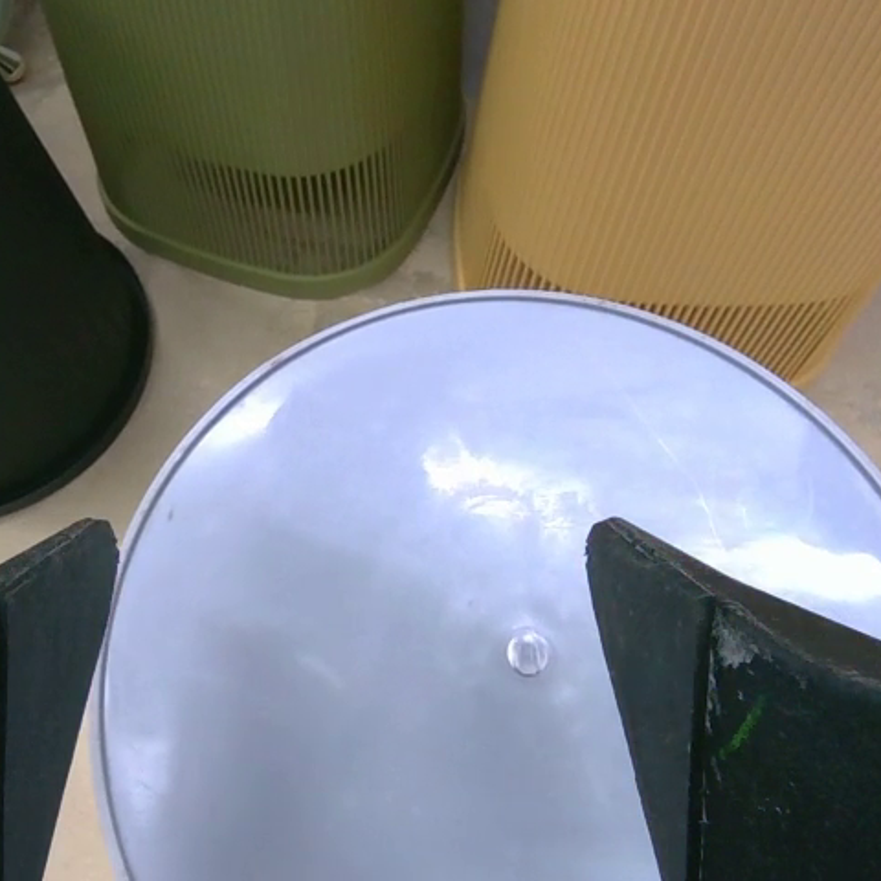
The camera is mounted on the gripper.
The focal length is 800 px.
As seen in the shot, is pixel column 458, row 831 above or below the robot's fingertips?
Pixel column 458, row 831 appears below the robot's fingertips in the shot.
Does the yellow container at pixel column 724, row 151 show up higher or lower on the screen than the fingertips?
In the shot, the yellow container at pixel column 724, row 151 appears higher than the fingertips.
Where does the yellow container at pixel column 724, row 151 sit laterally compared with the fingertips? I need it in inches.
Close to 6 in right.
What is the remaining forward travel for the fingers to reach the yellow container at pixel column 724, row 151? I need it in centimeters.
Roughly 21 cm.
